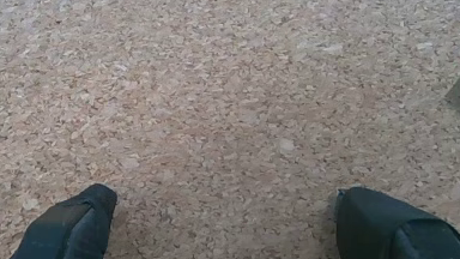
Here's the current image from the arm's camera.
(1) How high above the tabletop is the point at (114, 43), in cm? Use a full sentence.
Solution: Measured up from the tabletop, the point at (114, 43) is at 0.0 cm.
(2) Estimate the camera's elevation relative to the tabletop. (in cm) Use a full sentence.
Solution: The lens's height over the tabletop is 9.3 cm.
